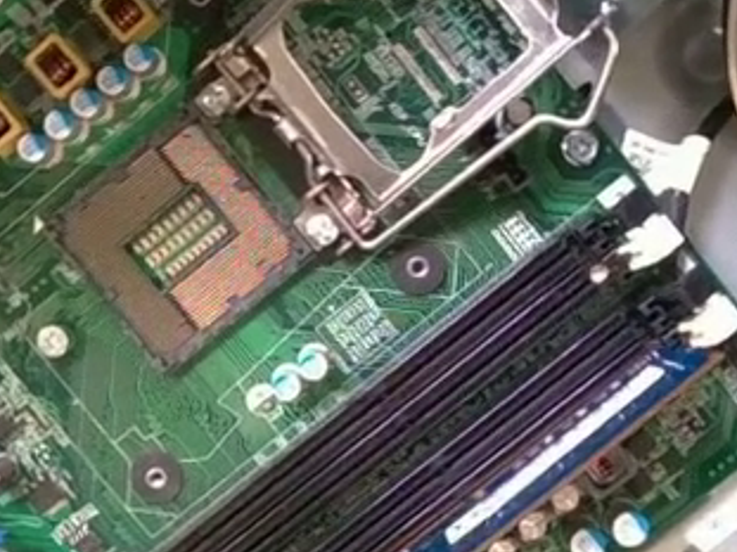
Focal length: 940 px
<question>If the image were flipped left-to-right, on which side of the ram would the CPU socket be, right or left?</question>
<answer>right</answer>
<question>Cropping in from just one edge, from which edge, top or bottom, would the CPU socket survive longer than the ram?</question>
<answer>bottom</answer>
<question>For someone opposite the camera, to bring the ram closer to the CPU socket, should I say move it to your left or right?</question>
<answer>right</answer>
